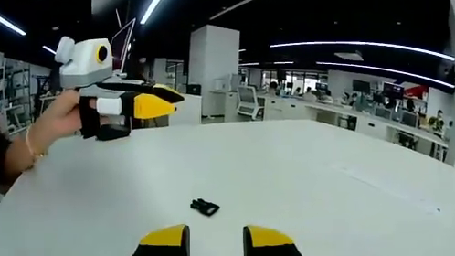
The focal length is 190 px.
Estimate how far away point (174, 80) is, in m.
5.523
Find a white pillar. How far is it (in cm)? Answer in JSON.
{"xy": [214, 53], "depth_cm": 480.9}
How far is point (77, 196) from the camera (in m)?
0.204
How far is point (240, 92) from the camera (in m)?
3.514
